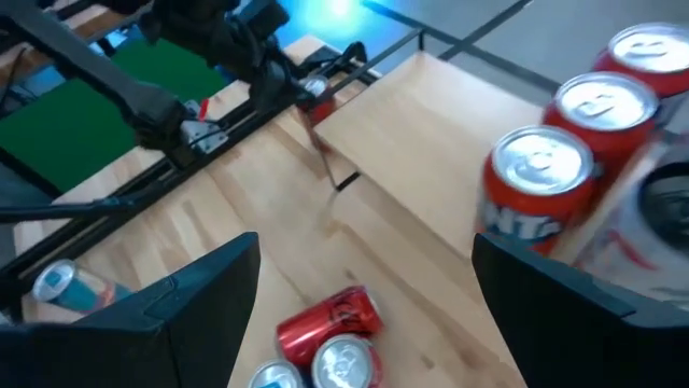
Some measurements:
- sideways alignment to the red cola can at (644, 54): Right 20 cm
- the red cola can at (644, 54) camera range: 25 cm
